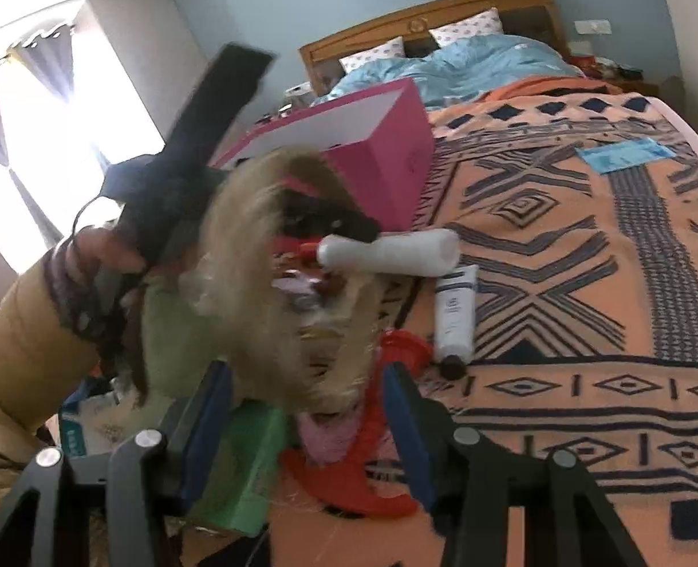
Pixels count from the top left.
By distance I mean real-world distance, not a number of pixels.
1. The spot at [261, 467] from the spot at [468, 77], distance?
58.7 inches
2. Say which is nearer to the lens: the spot at [468, 77] or the spot at [261, 467].
the spot at [261, 467]
3. Are the camera and the spot at [96, 23] less than 25 inches apart?
nope
4. Camera distance of the spot at [370, 314]?
9.7 inches
